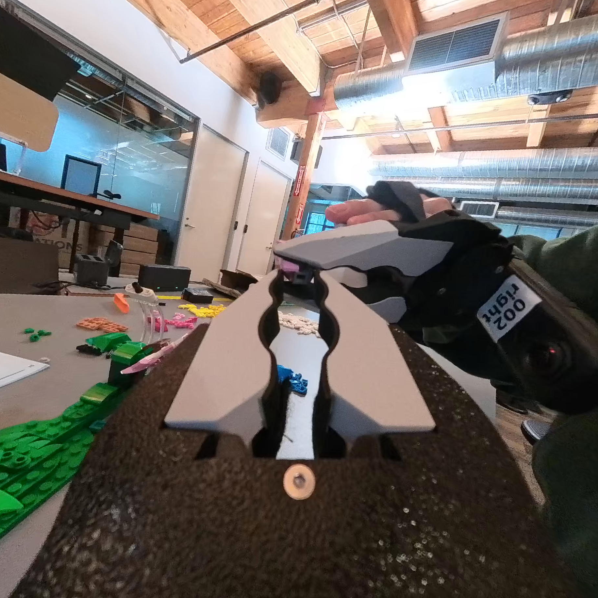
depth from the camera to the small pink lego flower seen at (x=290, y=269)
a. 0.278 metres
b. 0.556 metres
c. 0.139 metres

c

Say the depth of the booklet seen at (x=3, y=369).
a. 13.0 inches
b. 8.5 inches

b

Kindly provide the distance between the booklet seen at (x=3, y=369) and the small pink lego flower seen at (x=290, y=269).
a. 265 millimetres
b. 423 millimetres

a

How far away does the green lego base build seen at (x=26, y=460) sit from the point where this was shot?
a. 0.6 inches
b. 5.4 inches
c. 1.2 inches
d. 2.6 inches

b

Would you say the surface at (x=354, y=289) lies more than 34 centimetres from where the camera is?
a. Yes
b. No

b

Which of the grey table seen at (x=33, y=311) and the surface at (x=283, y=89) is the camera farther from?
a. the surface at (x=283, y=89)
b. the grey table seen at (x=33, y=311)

a

